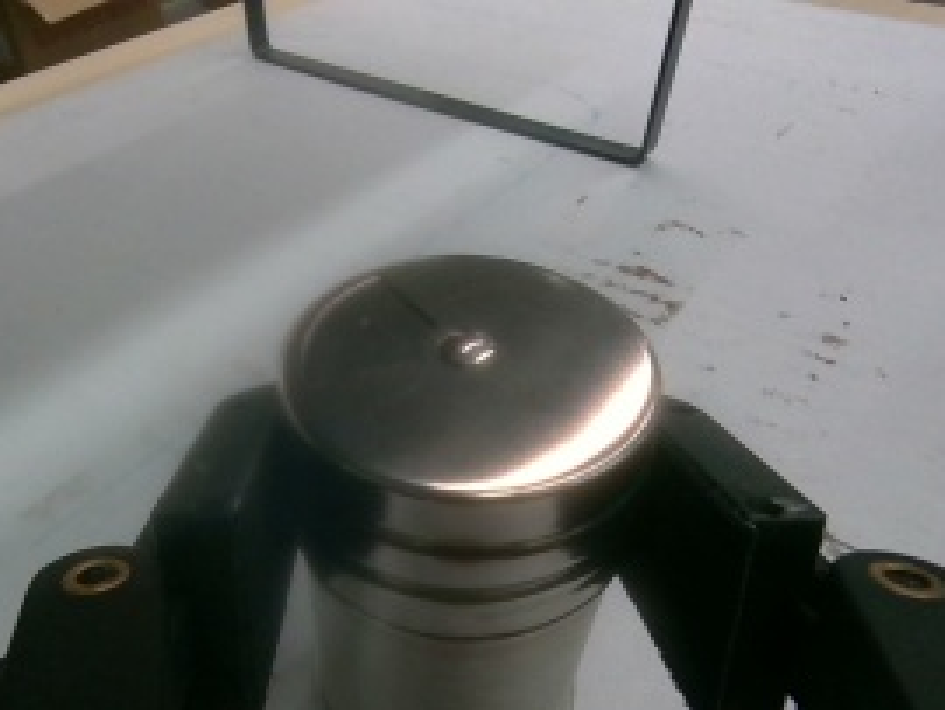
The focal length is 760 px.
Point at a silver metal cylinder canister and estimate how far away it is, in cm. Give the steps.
Pixel: (474, 379)
Edge pixels: (310, 495), (608, 573)
Size in the image = √((608 - 310)² + (573 - 495)²) = 308 px
Physical size ≈ 3.3 cm
Depth = focal length · physical size / size in the image = 760 · 3.3 / 308 = 8.1 cm
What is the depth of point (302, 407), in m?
0.08
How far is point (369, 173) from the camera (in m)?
0.28
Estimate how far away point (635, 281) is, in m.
0.23
